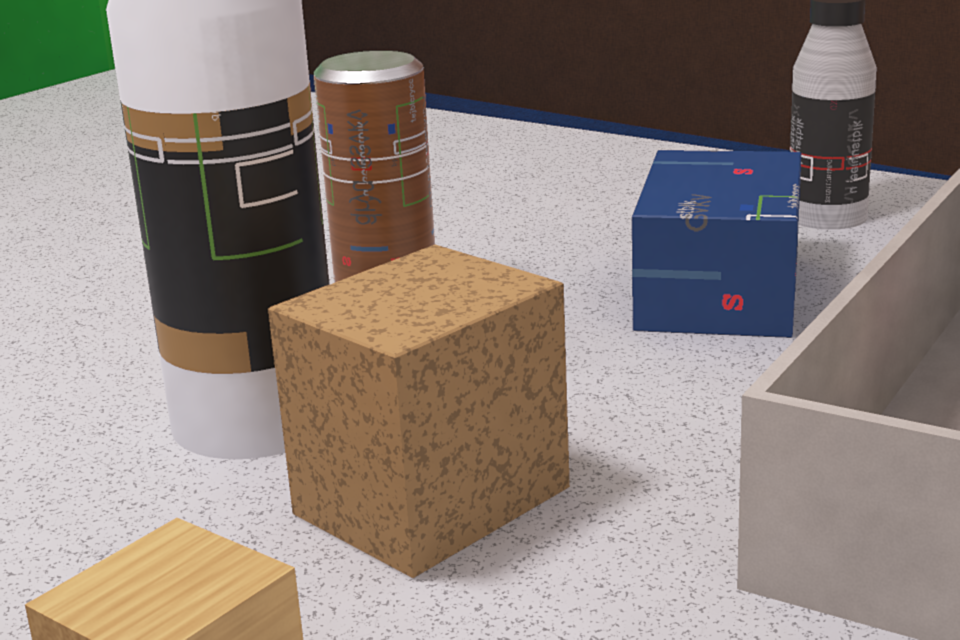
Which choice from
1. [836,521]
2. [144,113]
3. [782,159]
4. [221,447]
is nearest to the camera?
[836,521]

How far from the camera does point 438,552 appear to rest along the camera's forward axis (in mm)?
510

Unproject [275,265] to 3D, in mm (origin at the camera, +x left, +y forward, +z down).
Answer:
(83, 568, -22)

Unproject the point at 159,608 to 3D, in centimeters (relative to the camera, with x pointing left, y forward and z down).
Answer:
(9.4, 41.2, 8.5)

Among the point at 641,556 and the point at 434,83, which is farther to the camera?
the point at 434,83

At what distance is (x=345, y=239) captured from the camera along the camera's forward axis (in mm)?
693

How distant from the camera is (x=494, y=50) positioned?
3841mm

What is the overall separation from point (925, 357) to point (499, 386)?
23.9 cm

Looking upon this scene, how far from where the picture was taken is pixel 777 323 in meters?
0.679

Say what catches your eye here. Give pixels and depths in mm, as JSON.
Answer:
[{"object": "bottle", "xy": [834, 116], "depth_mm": 792}, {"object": "box", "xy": [423, 403], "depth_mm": 485}]

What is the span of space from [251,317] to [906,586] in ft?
0.895

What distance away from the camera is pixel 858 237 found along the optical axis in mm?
804

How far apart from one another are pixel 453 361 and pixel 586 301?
0.838 feet

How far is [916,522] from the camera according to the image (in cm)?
44.2

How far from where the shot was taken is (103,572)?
0.432 m

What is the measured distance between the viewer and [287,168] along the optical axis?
559 mm

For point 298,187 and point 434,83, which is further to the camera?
point 434,83

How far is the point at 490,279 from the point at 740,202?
201 millimetres
